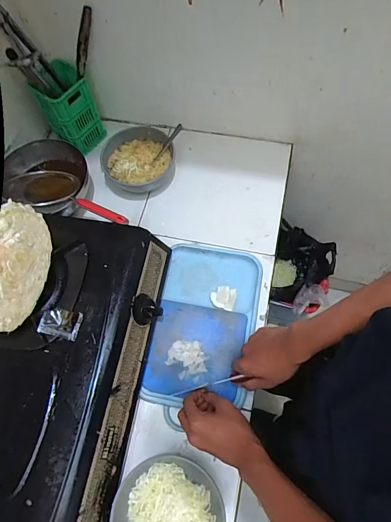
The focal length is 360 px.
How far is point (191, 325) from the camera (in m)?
0.648
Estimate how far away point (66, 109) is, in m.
0.734
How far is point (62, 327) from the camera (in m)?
0.555
